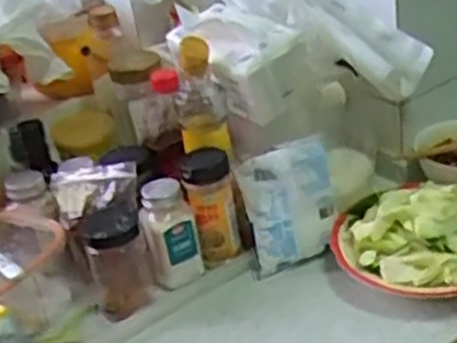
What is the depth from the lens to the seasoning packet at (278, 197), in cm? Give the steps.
Edge pixels: (277, 147), (306, 260)
True size across the line of sight ≈ 13.0 cm
Apparent size = sqrt((306 - 277)^2 + (260 - 147)^2) = 117 px
Focal length ≈ 810 px
Distance from the camera = focal length * true size / apparent size = 810 * 13.0 / 117 = 90.0 cm
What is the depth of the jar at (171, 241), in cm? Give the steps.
Edge pixels: (154, 179), (184, 286)
True size across the line of sight ≈ 12.0 cm
Apparent size = sqrt((184 - 154)^2 + (286 - 179)^2) = 111 px
Distance from the camera = focal length * true size / apparent size = 810 * 12.0 / 111 = 87.6 cm
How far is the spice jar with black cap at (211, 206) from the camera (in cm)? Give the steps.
Edge pixels: (200, 149), (222, 262)
True size across the line of sight ≈ 12.9 cm
Apparent size = sqrt((222 - 200)^2 + (262 - 149)^2) = 115 px
Distance from the camera = focal length * true size / apparent size = 810 * 12.9 / 115 = 90.9 cm
